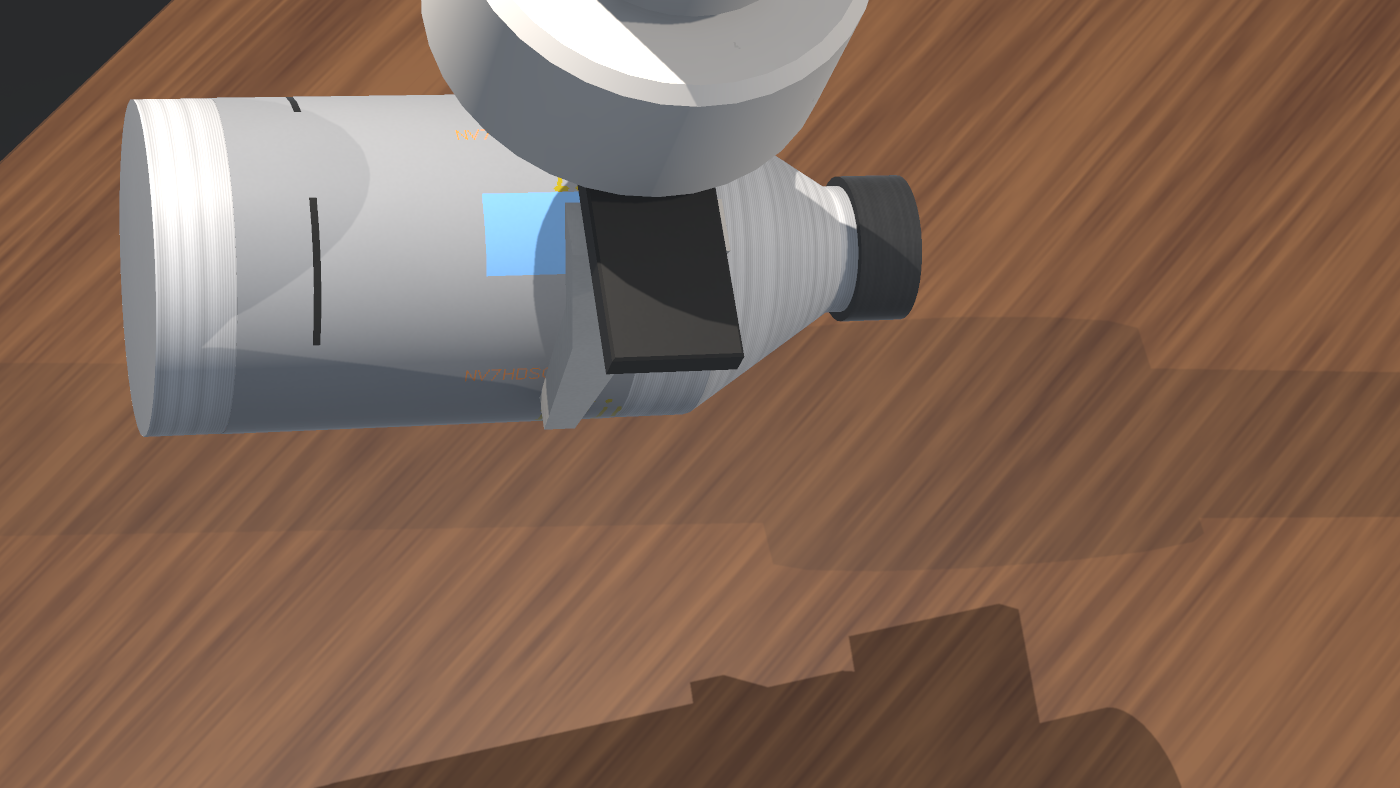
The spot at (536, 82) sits 51.8 centimeters from the camera.
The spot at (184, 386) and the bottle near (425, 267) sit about 5.0 centimeters from each other.
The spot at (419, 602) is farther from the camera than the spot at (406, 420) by 22.0 centimeters.
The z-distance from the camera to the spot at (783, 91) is 52.1 centimeters.
